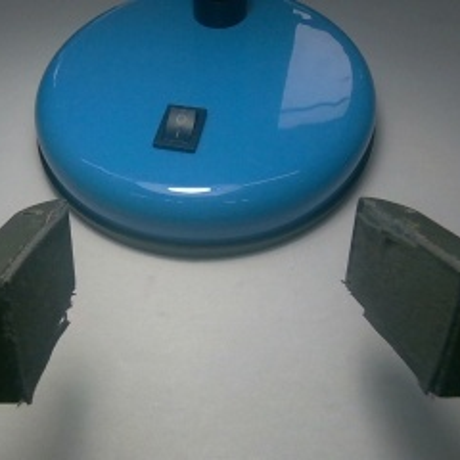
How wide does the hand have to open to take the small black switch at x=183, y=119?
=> I'd put it at 1.5 centimetres.
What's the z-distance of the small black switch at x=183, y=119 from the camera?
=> 15.0 centimetres.
